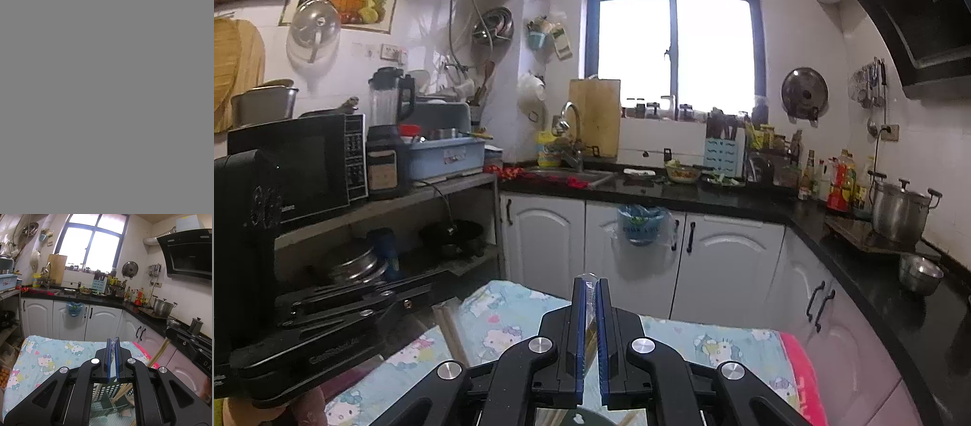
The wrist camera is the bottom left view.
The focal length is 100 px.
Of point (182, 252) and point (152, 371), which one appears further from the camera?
point (182, 252)

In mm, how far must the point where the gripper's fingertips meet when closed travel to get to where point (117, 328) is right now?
1179

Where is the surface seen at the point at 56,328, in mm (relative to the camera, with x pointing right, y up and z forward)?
(-582, -101, 1076)

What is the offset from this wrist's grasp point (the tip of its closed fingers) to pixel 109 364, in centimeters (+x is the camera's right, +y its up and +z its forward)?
(-0.4, -0.4, -5.5)

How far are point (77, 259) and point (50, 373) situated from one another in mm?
1639

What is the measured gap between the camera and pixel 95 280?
4.920ft

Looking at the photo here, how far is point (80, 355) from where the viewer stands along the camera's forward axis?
19.66 inches

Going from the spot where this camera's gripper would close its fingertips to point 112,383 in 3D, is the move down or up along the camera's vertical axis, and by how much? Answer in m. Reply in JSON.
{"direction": "down", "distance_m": 0.151}

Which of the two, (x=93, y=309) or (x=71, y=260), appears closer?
(x=93, y=309)

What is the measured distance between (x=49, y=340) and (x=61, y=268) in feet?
3.980

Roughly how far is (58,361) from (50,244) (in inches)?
64.98

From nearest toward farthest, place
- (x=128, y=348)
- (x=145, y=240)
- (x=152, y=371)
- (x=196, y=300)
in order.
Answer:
(x=152, y=371) < (x=128, y=348) < (x=196, y=300) < (x=145, y=240)

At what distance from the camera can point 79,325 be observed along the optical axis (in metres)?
1.146

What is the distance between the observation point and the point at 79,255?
138.6 centimetres

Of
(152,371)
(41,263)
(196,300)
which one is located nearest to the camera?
(152,371)

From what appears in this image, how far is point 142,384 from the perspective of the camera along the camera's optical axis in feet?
0.163

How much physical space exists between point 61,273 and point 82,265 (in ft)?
1.181

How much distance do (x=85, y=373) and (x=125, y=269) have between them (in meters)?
1.760

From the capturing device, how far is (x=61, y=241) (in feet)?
3.906

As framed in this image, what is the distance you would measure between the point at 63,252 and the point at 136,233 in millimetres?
1393

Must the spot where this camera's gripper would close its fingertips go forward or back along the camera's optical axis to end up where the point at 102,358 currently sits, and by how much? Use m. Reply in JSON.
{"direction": "back", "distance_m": 0.047}

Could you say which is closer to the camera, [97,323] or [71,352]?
[71,352]

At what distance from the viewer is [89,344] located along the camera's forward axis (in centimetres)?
61.1

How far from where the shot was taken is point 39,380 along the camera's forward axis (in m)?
0.278

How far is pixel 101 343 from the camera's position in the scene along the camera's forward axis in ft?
2.144

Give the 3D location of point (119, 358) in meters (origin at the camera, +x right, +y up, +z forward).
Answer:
(0.012, -0.033, 0.081)

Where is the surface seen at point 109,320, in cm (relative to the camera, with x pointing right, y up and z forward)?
(4.6, -0.7, 122.4)
